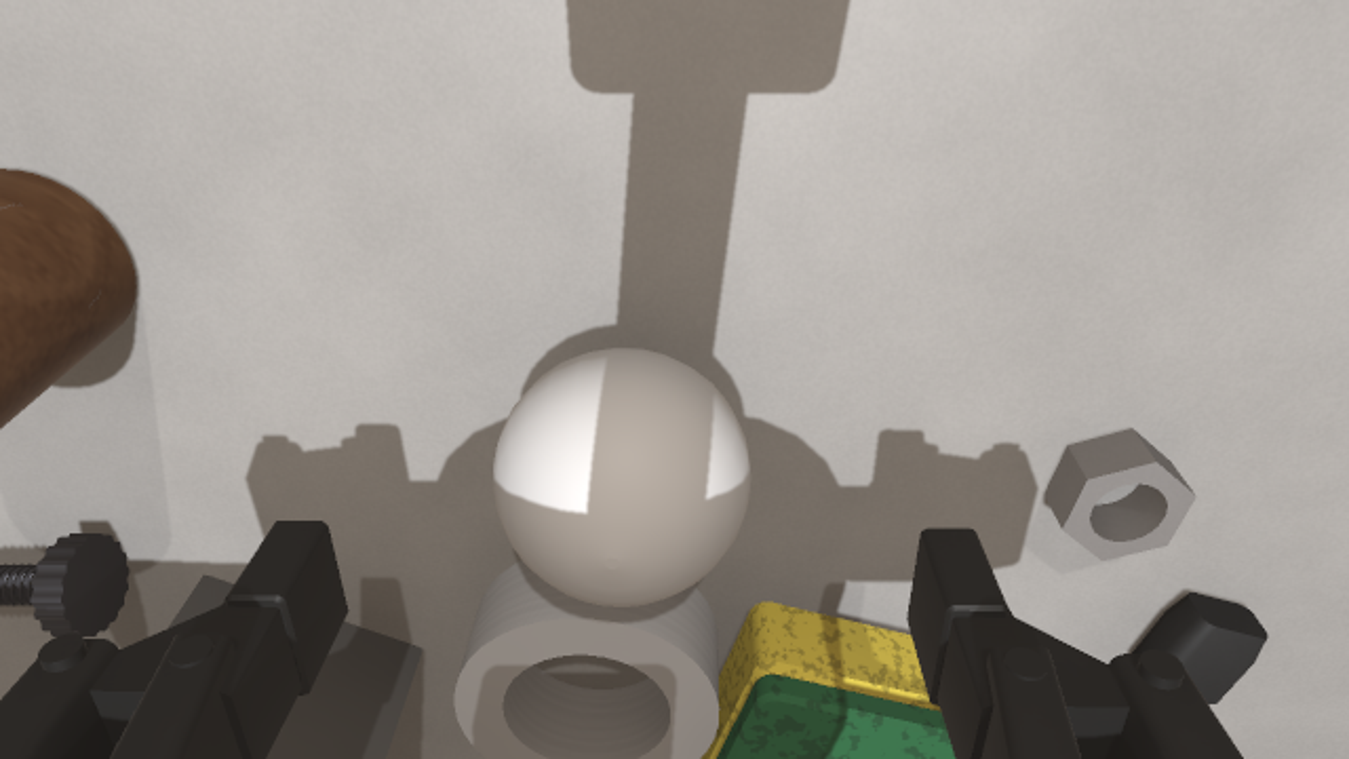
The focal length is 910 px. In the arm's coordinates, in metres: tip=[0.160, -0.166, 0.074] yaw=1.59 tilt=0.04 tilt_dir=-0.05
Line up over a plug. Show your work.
Plug: pixel (1208, 641)
Where the gripper would land: (639, 432)
Gap right in the picture ~ 0.107 m
Gap up in the picture ~ -0.040 m
Picture right, in the arm's axes = (cos(yaw), sin(yaw)) = (cos(1.59), sin(1.59)) = (-0.019, 1.000)
Picture up, in the arm's axes = (-sin(yaw), cos(yaw)) = (-1.000, -0.019)
Move = gap right * picture right + gap up * picture up = 0.107 * (-0.019, 1.000) + (-0.040) * (-1.000, -0.019) = (0.038, 0.108) m
Target = tip + move = (0.160, -0.166) + (0.038, 0.108) = (0.198, -0.058) m
Length of the move = sqrt(0.038**2 + 0.108**2) = 0.114 m
Lined up before the move (within 0.02 m)? 0.114 >= 0.02, so no
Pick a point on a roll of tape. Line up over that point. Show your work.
Roll of tape: pixel (582, 713)
Where the gripper would land: (639, 432)
Gap right in the picture ~ -0.013 m
Gap up in the picture ~ -0.068 m
Picture right, in the arm's axes = (cos(yaw), sin(yaw)) = (cos(1.59), sin(1.59)) = (-0.019, 1.000)
Picture up, in the arm's axes = (-sin(yaw), cos(yaw)) = (-1.000, -0.019)
Move = gap right * picture right + gap up * picture up = -0.013 * (-0.019, 1.000) + (-0.068) * (-1.000, -0.019) = (0.068, -0.012) m
Target = tip + move = (0.160, -0.166) + (0.068, -0.012) = (0.228, -0.178) m
Length of the move = sqrt(0.068**2 + (-0.012)**2) = 0.069 m
Lined up before the move (within 0.02 m)? 0.069 >= 0.02, so no
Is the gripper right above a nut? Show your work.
Nut: pixel (1124, 515)
Where the gripper would land: (639, 432)
Gap right in the picture ~ 0.088 m
Gap up in the picture ~ -0.015 m
Picture right, in the arm's axes = (cos(yaw), sin(yaw)) = (cos(1.59), sin(1.59)) = (-0.019, 1.000)
Picture up, in the arm's axes = (-sin(yaw), cos(yaw)) = (-1.000, -0.019)
Move = gap right * picture right + gap up * picture up = 0.088 * (-0.019, 1.000) + (-0.015) * (-1.000, -0.019) = (0.013, 0.088) m
Target = tip + move = (0.160, -0.166) + (0.013, 0.088) = (0.173, -0.078) m
Length of the move = sqrt(0.013**2 + 0.088**2) = 0.089 m
Lined up (within 0.02 m)? 0.089 >= 0.02, so no
